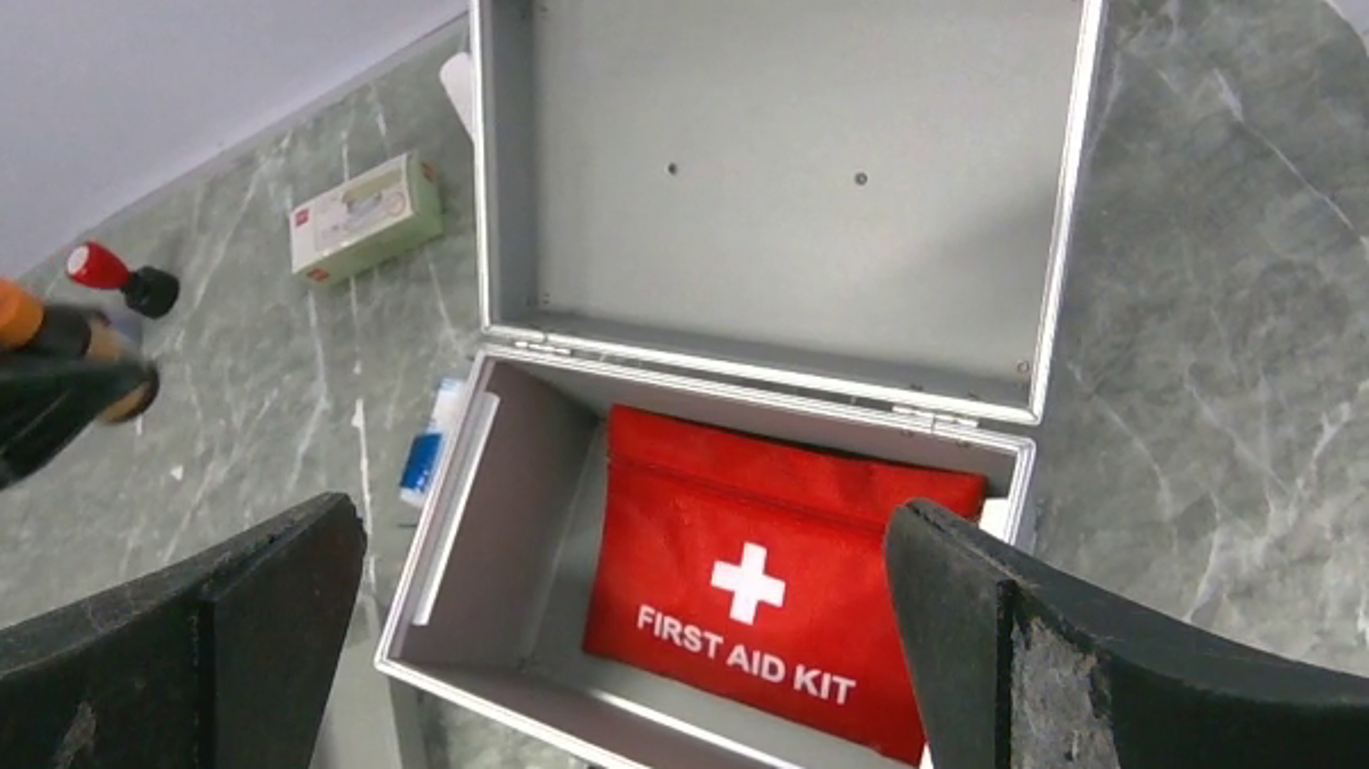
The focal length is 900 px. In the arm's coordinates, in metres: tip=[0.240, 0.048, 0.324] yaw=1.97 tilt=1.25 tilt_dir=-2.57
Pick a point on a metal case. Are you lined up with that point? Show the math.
Metal case: at (779, 181)
Going straight down, the gripper lands at: (942, 641)
Gap right in the image ≈ -0.030 m
Gap up in the image ≈ 0.180 m
Image right, in the arm's axes = (cos(yaw), sin(yaw)) = (cos(1.97), sin(1.97)) = (-0.389, 0.921)
Image up, in the arm's axes = (-sin(yaw), cos(yaw)) = (-0.921, -0.389)
Move = gap right × image right + gap up × image up = -0.030 × (-0.389, 0.921) + 0.180 × (-0.921, -0.389) = (-0.154, -0.098) m
Goal = tip + move = (0.240, 0.048) + (-0.154, -0.098) = (0.086, -0.050) m
Distance to move = √((-0.154)² + (-0.098)²) = 0.183 m
Lined up (within 0.02 m)? 0.183 ≥ 0.02, so no
